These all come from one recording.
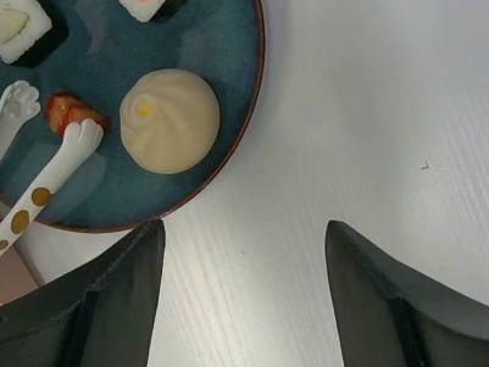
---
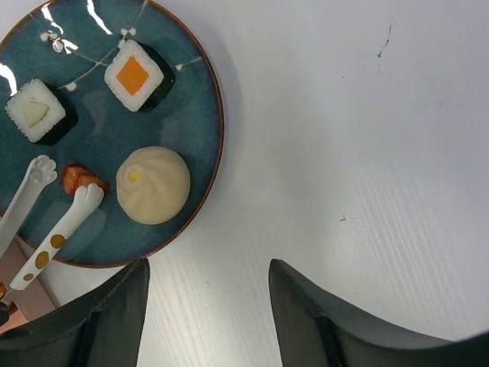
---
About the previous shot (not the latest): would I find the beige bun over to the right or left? left
